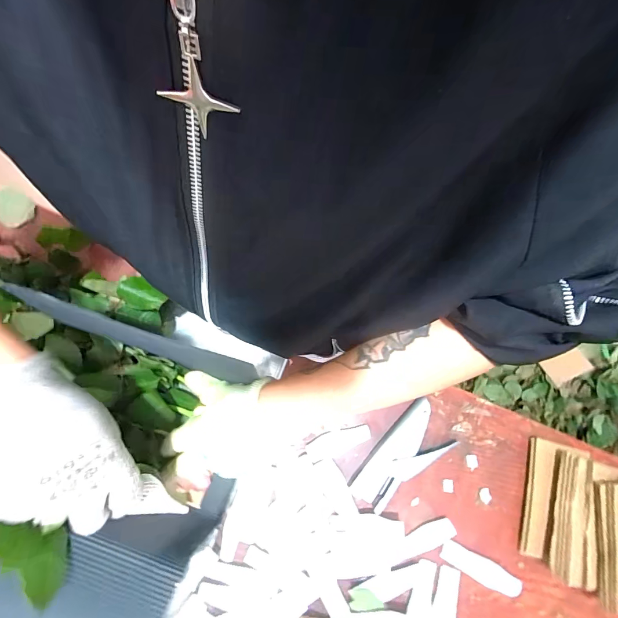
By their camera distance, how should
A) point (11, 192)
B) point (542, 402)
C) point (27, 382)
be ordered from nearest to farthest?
1. point (27, 382)
2. point (11, 192)
3. point (542, 402)

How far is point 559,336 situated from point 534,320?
38mm

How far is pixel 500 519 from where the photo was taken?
43.1 cm

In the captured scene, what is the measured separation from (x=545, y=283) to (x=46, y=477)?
0.332m

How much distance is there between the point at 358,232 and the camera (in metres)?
0.178

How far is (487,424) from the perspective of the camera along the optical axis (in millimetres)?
464

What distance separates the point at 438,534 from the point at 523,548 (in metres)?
0.107

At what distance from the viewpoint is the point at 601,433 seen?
746 mm

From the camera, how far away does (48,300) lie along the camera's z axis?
0.255 meters

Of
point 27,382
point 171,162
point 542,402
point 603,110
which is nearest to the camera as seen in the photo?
point 603,110

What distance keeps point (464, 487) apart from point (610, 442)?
56.3cm

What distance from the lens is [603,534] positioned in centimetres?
39.6

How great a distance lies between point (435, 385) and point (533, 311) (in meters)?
0.105

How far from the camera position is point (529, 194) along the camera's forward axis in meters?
0.155

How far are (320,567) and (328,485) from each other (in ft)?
0.309

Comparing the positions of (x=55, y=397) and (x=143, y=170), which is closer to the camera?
(x=143, y=170)

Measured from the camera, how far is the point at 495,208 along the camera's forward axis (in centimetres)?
16.6

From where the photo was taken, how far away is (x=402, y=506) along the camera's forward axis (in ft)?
1.421

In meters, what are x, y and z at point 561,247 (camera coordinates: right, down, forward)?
(0.130, -0.032, 0.170)

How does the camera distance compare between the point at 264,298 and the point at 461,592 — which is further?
the point at 461,592

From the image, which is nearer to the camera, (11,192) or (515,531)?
(515,531)

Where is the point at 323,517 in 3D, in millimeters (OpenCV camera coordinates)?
(19, 264, 418)

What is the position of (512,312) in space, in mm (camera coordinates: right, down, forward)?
(125, 2, 203)
